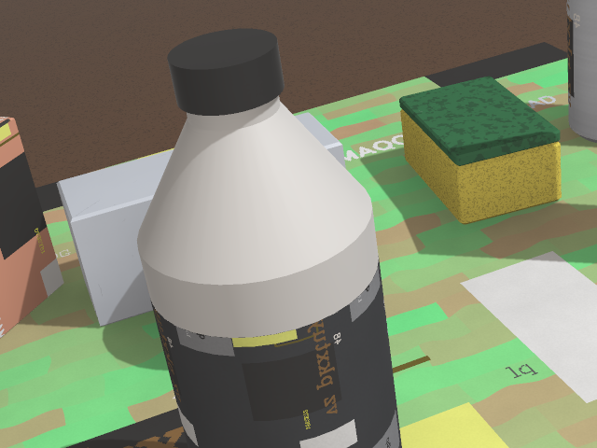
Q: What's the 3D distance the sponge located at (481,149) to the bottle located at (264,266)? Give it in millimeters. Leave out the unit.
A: 254
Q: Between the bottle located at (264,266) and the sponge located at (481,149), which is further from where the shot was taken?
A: sponge
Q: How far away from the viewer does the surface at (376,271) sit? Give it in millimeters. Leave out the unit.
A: 302
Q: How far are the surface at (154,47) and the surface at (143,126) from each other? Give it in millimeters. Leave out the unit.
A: 602
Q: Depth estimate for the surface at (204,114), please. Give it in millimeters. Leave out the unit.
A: 273
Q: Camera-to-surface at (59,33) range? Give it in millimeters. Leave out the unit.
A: 3394
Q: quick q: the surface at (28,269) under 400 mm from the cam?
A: no
